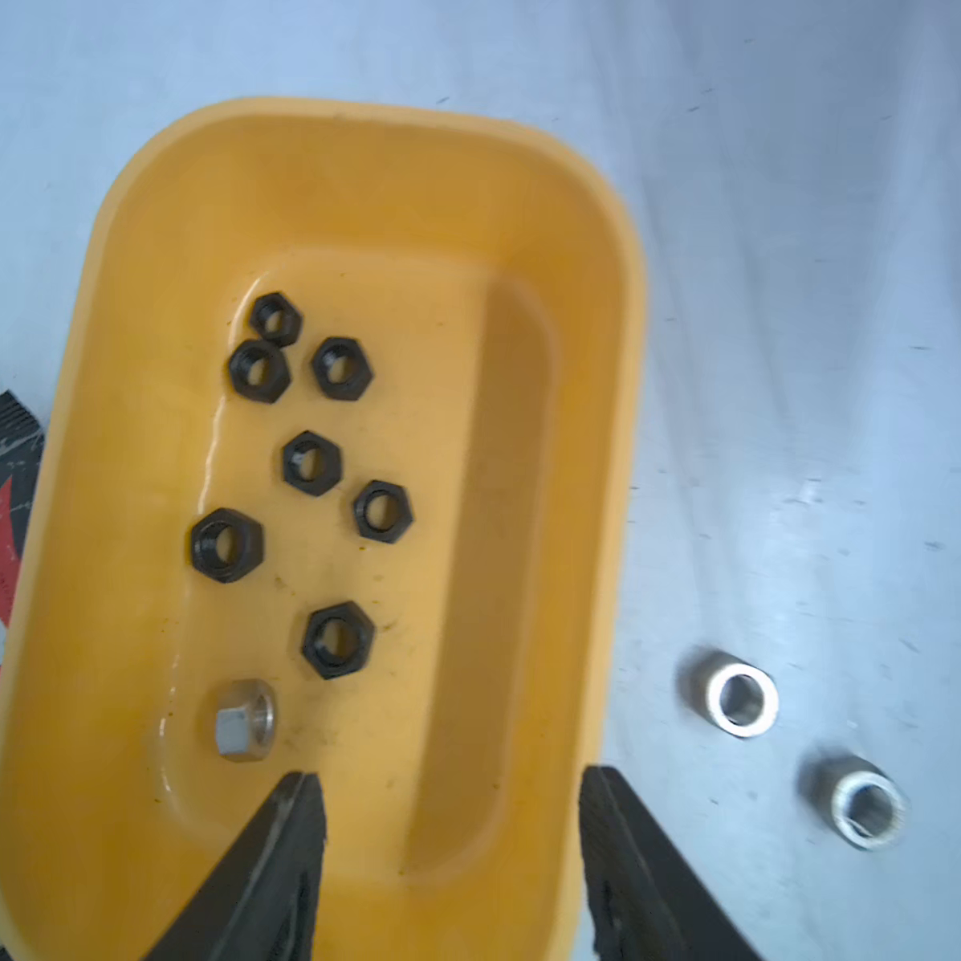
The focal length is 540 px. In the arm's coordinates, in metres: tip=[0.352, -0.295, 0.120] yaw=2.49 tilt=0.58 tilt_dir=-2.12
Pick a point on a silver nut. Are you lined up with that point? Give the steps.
Silver nut: pixel (246, 704)
Spot straight below the gripper: (449, 664)
Gap right in the picture ≈ -0.071 m
Gap up in the picture ≈ -0.011 m
Picture right, in the arm's axes = (cos(yaw), sin(yaw)) = (cos(2.49), sin(2.49)) = (-0.795, 0.606)
Picture up, in the arm's axes = (-sin(yaw), cos(yaw)) = (-0.606, -0.795)
Move = gap right × picture right + gap up × picture up = -0.071 × (-0.795, 0.606) + (-0.011) × (-0.606, -0.795) = (0.063, -0.034) m
New position = tip + move = (0.352, -0.295) + (0.063, -0.034) = (0.415, -0.329) m
Length of the move = √(0.063² + (-0.034)²) = 0.072 m
Lined up (within 0.02 m)? 0.072 ≥ 0.02, so no
